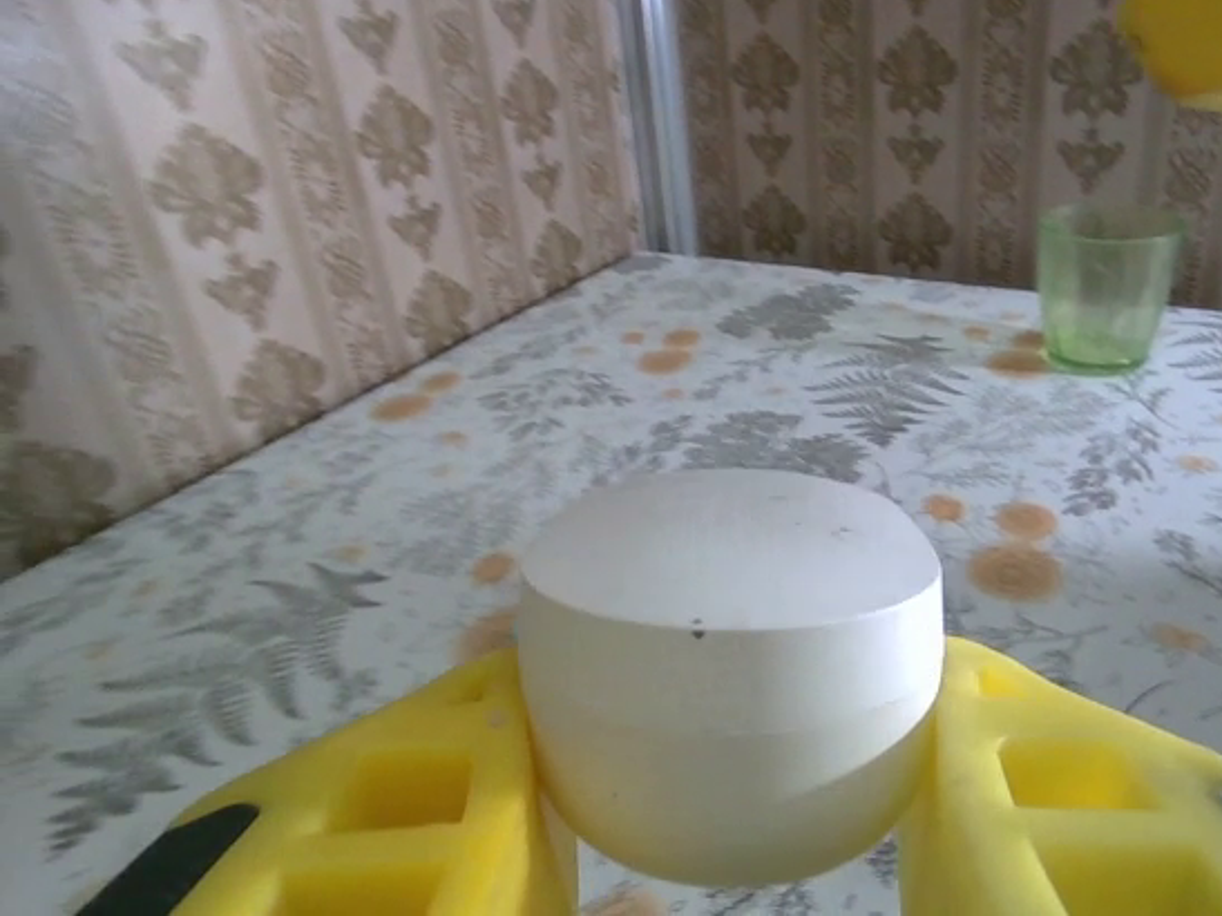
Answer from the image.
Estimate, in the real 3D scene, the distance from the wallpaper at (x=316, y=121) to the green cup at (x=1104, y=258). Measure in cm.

Straight-line distance, the wallpaper at (x=316, y=121) to the green cup at (x=1104, y=258): 50.2 cm.

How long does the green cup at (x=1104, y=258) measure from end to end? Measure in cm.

The maximum extent of the green cup at (x=1104, y=258) is roughly 10.9 cm.

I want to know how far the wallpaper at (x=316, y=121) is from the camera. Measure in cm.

The estimated depth of the wallpaper at (x=316, y=121) from the camera is 56.7 cm.

